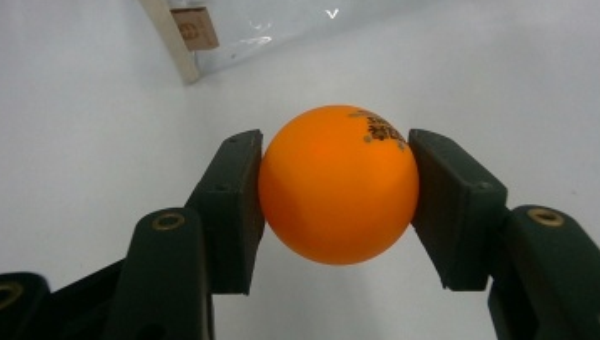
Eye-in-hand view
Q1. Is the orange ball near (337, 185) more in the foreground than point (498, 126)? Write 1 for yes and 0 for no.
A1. 1

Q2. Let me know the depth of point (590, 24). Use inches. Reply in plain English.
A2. In camera coordinates, point (590, 24) has a depth of 8.2 in.

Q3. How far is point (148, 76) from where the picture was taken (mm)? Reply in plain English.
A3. Point (148, 76) has a depth from the camera of 238 mm.

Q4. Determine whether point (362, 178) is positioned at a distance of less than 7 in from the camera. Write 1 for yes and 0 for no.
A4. 1

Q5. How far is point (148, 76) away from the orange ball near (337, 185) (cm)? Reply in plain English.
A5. A straight line from point (148, 76) to the orange ball near (337, 185) would be 19.8 cm long.

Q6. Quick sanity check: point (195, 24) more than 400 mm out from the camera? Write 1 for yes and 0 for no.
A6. 0

